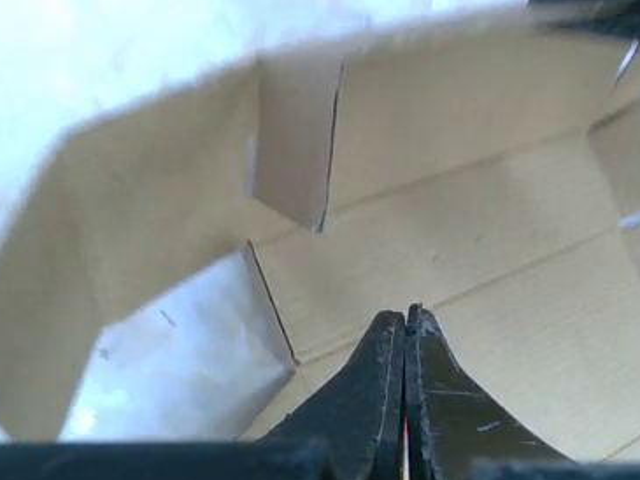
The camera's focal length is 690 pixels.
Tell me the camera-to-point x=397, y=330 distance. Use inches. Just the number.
5.1
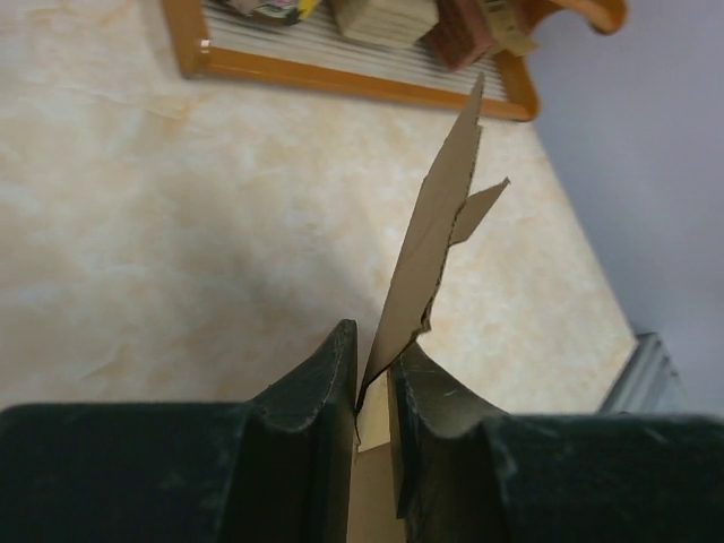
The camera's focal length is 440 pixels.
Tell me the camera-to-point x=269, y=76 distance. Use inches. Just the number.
13.9
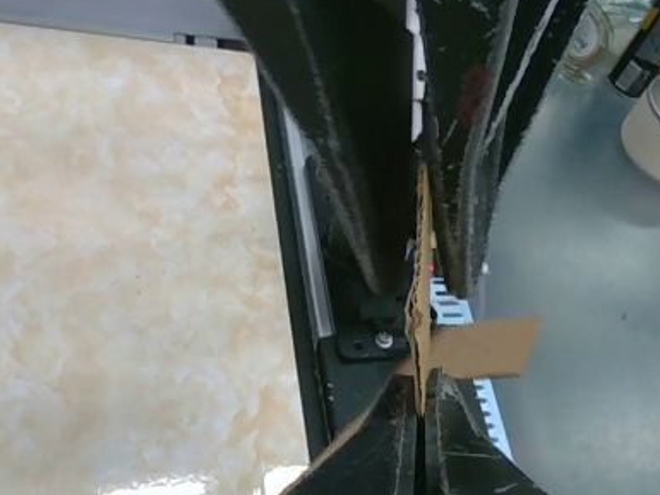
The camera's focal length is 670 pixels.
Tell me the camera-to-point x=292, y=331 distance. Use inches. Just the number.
19.8
